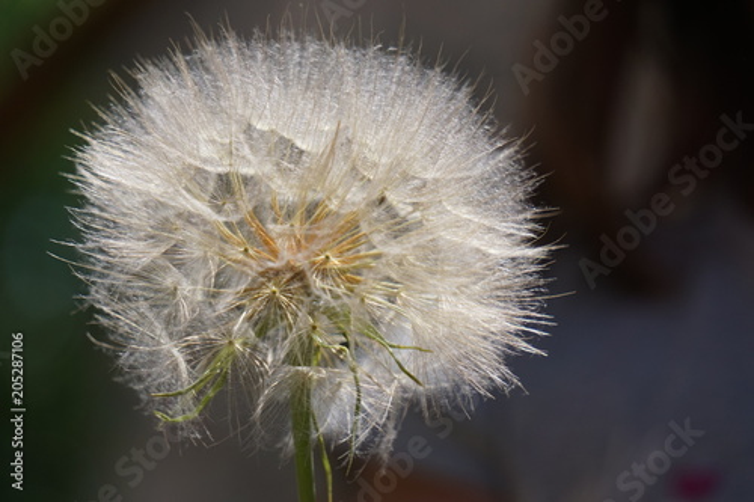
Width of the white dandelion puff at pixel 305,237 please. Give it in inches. Roughly 2.9 in.
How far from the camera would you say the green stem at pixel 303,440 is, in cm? Roughly 17.6 cm.
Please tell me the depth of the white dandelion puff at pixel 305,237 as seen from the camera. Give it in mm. Roughly 178 mm.
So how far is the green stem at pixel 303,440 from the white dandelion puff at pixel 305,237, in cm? Roughly 3.0 cm.
